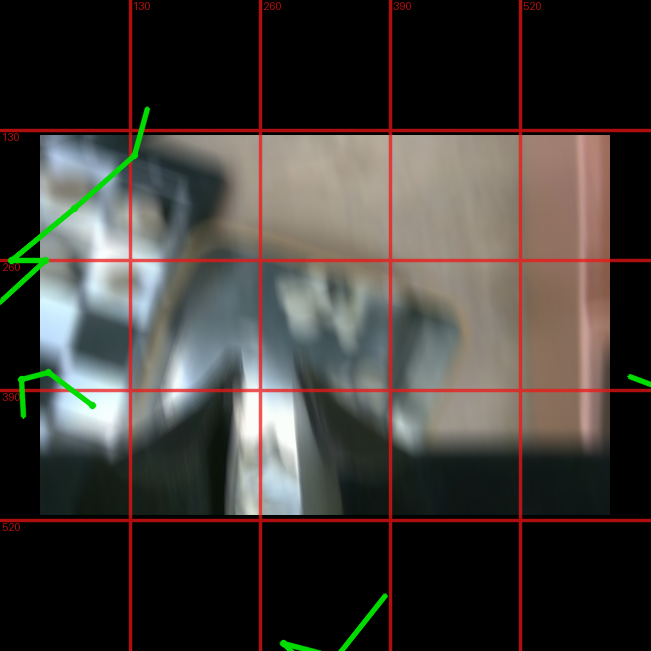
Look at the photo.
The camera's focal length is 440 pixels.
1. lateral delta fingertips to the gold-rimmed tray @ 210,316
left by 30mm
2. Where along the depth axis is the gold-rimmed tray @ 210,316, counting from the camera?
222mm
